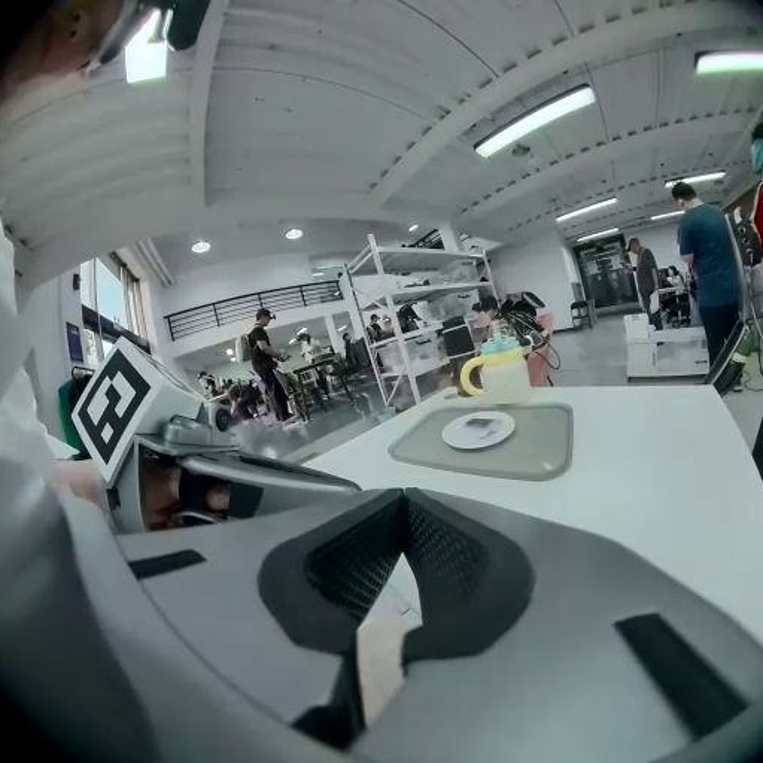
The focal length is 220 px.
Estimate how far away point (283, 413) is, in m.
3.172
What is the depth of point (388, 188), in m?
2.219
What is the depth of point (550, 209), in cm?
350.7
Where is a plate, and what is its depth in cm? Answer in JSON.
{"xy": [477, 432], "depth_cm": 43.1}
